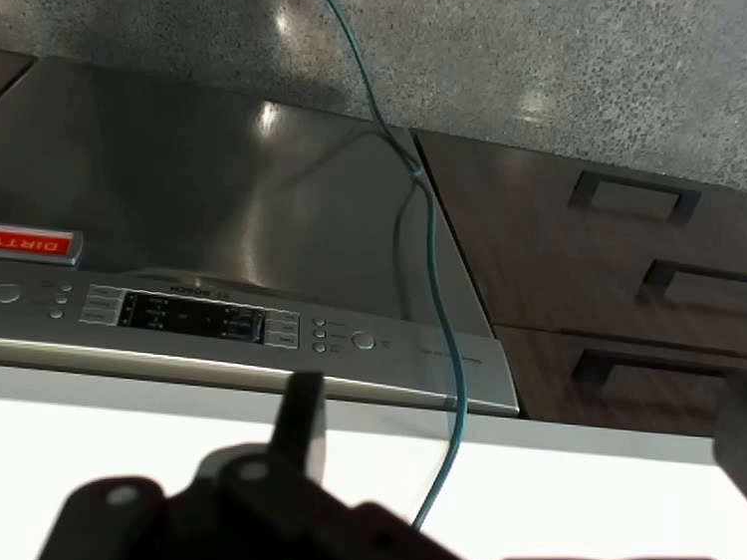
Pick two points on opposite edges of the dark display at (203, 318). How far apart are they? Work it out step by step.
Actual size ≈ 11.6 cm
Edge pixels: (123, 307), (261, 326)
Apparent size = √((261 − 123)² + (326 − 307)²) = 139 px
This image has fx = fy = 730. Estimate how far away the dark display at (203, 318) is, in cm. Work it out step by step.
Depth = focal length × actual size / apparent size = 730 × 11.6 / 139 = 60.9 cm
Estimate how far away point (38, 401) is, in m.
0.538
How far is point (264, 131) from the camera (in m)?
1.107
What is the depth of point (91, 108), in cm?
101.9
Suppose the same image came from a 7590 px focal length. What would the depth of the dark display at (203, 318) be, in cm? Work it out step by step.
Depth = focal length × actual size / apparent size = 7590 × 11.6 / 139 = 633.4 cm
